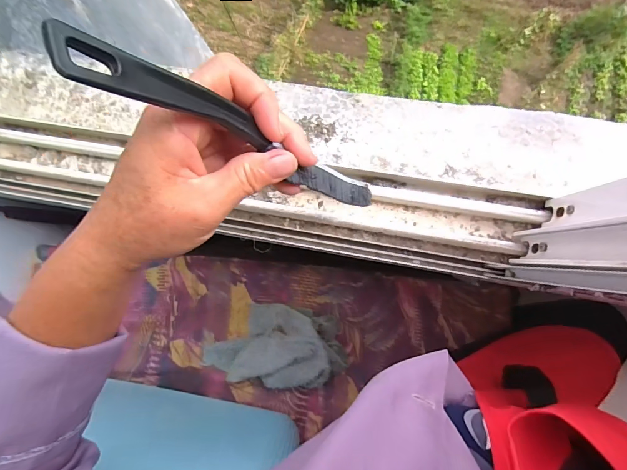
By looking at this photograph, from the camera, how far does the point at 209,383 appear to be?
0.62m

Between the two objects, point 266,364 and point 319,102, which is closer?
point 319,102

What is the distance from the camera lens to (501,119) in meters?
0.33

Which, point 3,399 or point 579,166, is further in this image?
point 579,166

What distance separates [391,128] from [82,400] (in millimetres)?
325

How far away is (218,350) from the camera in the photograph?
0.62 meters

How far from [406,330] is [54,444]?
48.1 centimetres

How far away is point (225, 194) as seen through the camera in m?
0.18

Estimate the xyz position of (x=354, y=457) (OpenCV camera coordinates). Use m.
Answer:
(0.023, 0.126, 0.202)

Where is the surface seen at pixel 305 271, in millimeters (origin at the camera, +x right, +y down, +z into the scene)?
(-14, 62, 604)

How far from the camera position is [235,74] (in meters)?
0.17

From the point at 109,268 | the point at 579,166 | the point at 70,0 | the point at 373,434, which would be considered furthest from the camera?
the point at 70,0

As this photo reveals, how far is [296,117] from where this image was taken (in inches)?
13.93

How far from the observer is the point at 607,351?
19.03 inches

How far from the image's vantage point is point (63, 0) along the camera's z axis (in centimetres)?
82.3

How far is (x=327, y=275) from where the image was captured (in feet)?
1.95

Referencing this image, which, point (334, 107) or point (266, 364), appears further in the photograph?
point (266, 364)

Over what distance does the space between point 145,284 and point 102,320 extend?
467mm

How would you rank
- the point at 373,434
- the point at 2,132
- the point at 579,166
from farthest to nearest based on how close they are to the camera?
the point at 2,132
the point at 579,166
the point at 373,434

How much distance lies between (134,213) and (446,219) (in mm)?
257

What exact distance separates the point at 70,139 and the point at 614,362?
2.380 feet

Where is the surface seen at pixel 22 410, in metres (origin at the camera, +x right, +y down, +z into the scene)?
(-0.161, 0.098, 0.198)

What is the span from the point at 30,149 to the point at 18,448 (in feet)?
1.00
